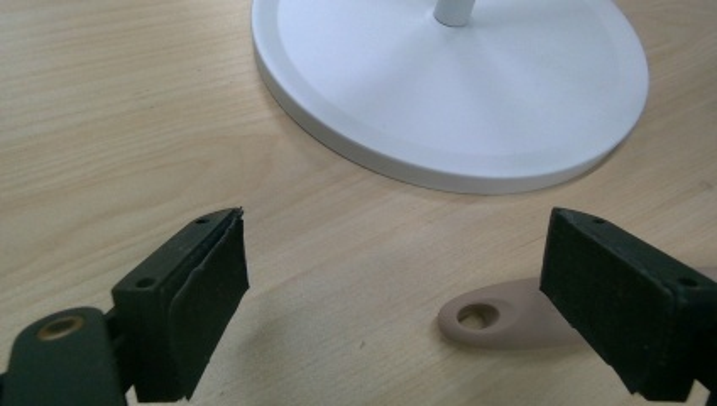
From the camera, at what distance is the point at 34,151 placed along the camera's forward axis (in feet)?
0.479

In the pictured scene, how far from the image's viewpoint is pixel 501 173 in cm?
14.8

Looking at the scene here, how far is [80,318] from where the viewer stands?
6.1 cm

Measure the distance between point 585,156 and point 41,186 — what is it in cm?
22.0

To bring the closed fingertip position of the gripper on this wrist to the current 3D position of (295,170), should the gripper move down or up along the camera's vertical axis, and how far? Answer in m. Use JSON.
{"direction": "up", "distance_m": 0.021}

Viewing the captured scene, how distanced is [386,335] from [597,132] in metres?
0.131

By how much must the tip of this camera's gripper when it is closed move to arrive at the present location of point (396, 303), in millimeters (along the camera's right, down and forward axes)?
(4, 28, 17)

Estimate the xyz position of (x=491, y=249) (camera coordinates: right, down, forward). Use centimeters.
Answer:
(5.2, 1.8, 14.4)

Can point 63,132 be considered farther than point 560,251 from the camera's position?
Yes

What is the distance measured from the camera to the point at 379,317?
5.01 inches

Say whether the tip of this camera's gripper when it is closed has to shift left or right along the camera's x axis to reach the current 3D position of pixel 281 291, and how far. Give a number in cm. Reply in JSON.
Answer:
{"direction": "left", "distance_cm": 3.7}

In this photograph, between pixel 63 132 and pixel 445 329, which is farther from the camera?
pixel 63 132

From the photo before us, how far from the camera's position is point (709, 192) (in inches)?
6.59

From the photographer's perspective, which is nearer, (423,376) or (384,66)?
(423,376)

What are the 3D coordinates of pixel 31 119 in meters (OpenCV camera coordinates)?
(-0.138, -0.035, 0.153)

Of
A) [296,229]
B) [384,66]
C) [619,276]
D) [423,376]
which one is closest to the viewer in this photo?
[619,276]

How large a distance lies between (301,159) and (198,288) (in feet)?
0.300

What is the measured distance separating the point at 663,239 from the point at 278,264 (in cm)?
15.9

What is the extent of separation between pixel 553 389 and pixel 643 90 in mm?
153

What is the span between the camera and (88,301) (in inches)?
4.77

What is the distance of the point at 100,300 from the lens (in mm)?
122

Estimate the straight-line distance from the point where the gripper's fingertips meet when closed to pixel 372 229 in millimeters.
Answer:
30

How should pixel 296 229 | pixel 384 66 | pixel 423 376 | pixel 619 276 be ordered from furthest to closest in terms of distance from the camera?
pixel 384 66
pixel 296 229
pixel 423 376
pixel 619 276

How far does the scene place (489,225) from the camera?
0.149 meters

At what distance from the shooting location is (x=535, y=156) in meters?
0.154

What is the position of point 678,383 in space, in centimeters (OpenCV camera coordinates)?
(5.5, 3.1, 6.3)

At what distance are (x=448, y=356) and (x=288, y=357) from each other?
0.053 m
